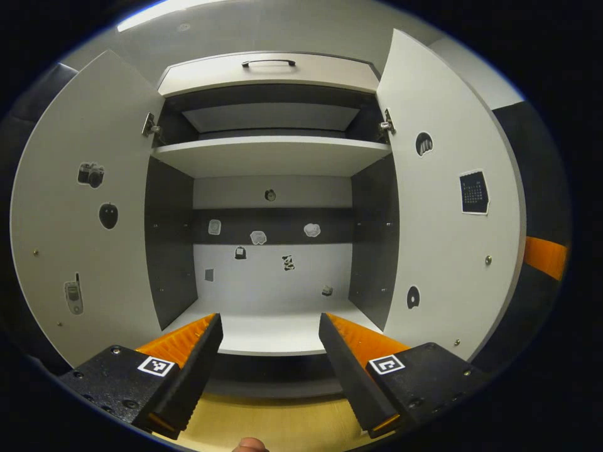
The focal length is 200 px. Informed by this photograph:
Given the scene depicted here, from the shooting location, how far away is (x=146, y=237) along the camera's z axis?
0.954ft

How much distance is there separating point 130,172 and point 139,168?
2.7 centimetres

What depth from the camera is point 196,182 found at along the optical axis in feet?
1.753

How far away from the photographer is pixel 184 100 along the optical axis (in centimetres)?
32.1

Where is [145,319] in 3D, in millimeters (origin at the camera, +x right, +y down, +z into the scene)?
(-270, 193, 238)

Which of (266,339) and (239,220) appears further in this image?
(239,220)

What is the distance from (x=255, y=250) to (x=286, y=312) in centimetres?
22.2

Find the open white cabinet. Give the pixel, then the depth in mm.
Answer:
(271, 157), 413 mm

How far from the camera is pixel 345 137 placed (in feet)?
1.983

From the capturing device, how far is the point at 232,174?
0.534 metres

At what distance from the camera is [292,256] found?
1.894ft

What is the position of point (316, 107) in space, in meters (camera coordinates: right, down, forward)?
(0.054, -0.354, 0.446)

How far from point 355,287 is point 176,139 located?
0.669 meters

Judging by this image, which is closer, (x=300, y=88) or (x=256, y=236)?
(x=300, y=88)

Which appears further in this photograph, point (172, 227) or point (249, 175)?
point (249, 175)

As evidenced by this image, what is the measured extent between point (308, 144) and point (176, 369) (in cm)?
38.8

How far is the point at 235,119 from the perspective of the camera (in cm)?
48.8

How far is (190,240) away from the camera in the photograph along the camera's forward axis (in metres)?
0.516
